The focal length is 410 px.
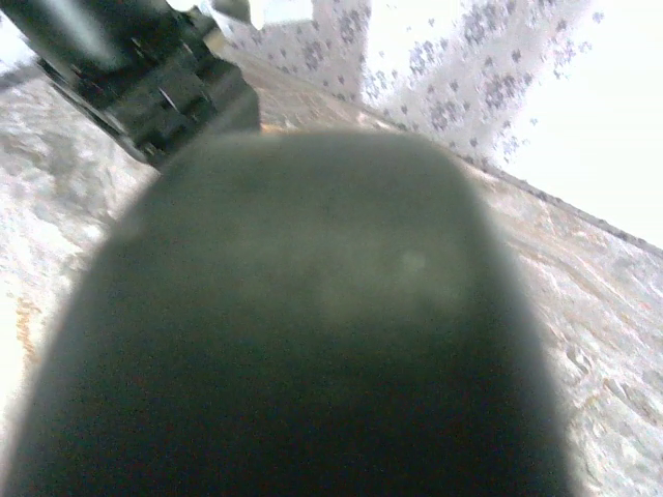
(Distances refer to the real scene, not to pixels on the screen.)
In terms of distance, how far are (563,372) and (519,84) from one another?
0.35 m

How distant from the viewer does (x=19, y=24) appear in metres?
0.15

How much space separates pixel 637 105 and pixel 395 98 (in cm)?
30.5

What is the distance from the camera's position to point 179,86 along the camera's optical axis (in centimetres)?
16.1

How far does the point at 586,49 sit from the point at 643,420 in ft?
1.28

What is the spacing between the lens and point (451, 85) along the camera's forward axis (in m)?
0.55

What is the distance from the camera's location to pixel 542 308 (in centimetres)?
44.2

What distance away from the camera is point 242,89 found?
19.3 centimetres

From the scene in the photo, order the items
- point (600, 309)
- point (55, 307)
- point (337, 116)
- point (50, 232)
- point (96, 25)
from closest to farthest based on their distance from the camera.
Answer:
point (96, 25), point (55, 307), point (50, 232), point (600, 309), point (337, 116)

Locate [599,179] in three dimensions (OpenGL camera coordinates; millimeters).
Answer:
(347, 90, -522)

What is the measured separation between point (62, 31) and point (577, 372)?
1.547 ft

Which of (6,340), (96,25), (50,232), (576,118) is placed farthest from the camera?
(576,118)

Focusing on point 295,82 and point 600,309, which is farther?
point 295,82

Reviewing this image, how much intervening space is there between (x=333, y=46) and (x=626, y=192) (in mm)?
457

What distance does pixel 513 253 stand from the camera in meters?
0.49

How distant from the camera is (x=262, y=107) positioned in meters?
0.60

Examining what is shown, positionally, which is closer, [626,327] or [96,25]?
[96,25]

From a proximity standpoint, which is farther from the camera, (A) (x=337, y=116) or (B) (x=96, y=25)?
(A) (x=337, y=116)

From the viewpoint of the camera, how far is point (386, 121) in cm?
63.5

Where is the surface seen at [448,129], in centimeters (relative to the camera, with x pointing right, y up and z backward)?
(17.1, 17.7, -59.8)

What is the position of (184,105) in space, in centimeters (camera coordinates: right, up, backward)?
(-6.2, 6.1, -16.9)

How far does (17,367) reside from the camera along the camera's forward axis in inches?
13.16

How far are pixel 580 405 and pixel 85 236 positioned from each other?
52.1 centimetres
